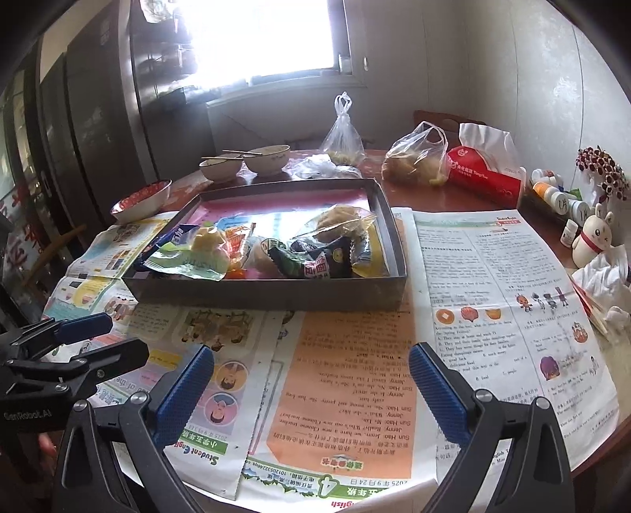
Question: Where in the image do you see a round brown wooden table, and how far from the camera (in inches)?
Answer: (465, 193), 15.4 inches

